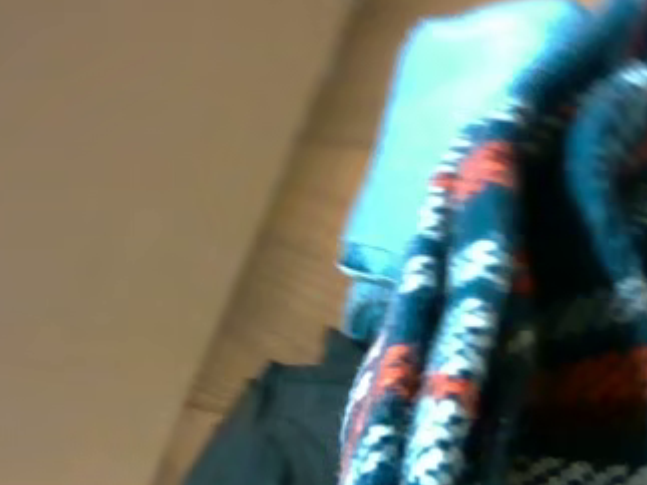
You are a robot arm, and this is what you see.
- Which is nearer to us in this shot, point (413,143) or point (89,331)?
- Point (413,143)
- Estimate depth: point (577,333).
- 7.9 cm
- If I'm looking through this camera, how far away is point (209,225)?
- 70.1 cm
